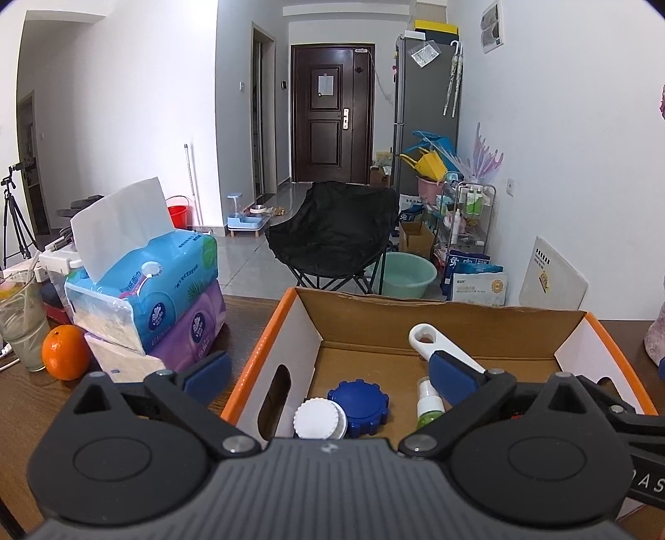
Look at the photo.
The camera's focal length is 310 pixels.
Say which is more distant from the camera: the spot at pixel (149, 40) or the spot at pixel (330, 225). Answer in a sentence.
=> Looking at the spot at pixel (149, 40) and the spot at pixel (330, 225), the one further back is the spot at pixel (149, 40).
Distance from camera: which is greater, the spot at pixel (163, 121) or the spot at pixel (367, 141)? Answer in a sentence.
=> As for the spot at pixel (163, 121) and the spot at pixel (367, 141), the farther away is the spot at pixel (367, 141).
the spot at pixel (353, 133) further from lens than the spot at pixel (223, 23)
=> Yep
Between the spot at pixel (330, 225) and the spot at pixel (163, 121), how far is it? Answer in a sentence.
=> Going straight from the spot at pixel (163, 121) to the spot at pixel (330, 225) covers 189 cm.
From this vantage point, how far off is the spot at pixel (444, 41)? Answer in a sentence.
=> The spot at pixel (444, 41) is at a depth of 204 cm.
